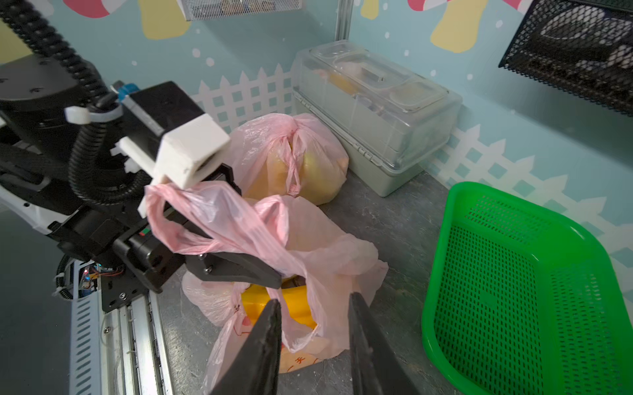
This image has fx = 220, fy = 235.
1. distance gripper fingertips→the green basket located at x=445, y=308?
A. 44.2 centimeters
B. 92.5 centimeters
A
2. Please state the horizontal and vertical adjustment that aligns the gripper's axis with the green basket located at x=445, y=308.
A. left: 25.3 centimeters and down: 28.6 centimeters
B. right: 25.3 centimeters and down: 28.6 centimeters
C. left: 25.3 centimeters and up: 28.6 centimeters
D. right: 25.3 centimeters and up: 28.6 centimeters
B
